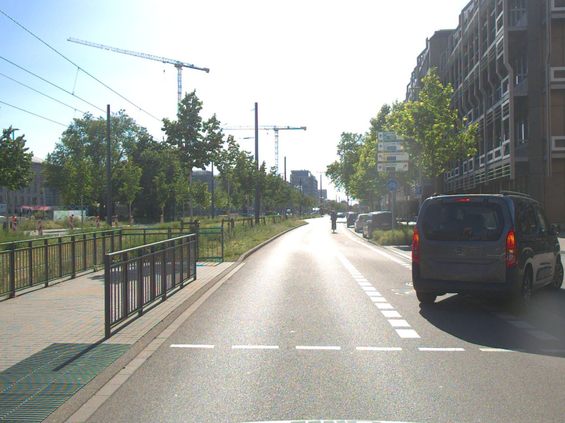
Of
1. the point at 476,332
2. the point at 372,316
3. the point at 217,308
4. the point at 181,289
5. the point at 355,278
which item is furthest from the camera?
the point at 355,278

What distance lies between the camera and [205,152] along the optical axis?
785 inches

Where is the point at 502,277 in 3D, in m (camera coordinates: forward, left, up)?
(8.35, -3.25, -0.94)

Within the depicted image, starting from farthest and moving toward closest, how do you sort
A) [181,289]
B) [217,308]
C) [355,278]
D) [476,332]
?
[355,278]
[181,289]
[217,308]
[476,332]

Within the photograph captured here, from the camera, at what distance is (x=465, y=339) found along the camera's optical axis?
22.6ft

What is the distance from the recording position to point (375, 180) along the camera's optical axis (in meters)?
50.9

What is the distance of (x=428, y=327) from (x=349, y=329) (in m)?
1.06

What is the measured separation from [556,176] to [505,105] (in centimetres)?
780

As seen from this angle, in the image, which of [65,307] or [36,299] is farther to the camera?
[36,299]

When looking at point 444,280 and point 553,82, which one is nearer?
point 444,280

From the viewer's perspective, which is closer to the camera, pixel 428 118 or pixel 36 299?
pixel 36 299

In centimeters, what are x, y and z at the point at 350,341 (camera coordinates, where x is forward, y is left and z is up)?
(678, -81, -147)

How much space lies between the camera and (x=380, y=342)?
6.68 metres

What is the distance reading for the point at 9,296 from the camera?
10.4 m

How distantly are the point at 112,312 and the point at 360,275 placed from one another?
6762 mm

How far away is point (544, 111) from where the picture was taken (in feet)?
115

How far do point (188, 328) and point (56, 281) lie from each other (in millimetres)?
6507

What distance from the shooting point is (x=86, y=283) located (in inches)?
477

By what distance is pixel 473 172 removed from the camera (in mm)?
48512

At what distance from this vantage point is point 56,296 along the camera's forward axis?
10.3m

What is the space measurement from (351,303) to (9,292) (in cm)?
670

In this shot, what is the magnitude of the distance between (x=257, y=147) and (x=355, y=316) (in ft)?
124

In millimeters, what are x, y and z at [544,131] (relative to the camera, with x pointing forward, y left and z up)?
(35235, -16410, 4759)
